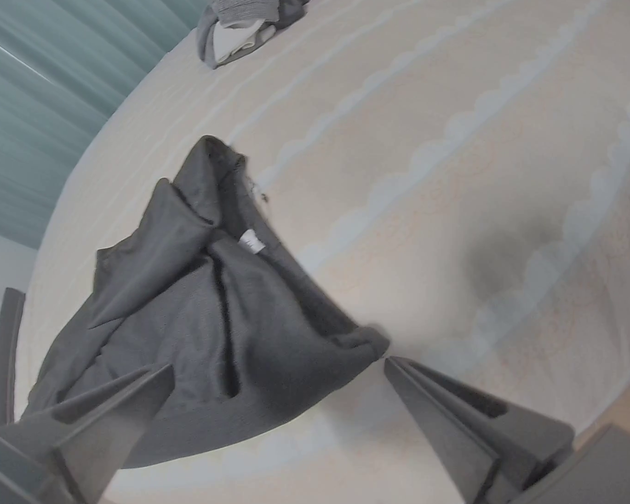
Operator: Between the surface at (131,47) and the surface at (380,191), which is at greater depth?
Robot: It would be the surface at (131,47).
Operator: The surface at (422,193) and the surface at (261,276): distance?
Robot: Roughly 0.091 m in a straight line.
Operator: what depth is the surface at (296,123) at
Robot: Roughly 0.170 m.
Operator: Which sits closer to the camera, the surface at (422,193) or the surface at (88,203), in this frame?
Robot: The surface at (422,193).
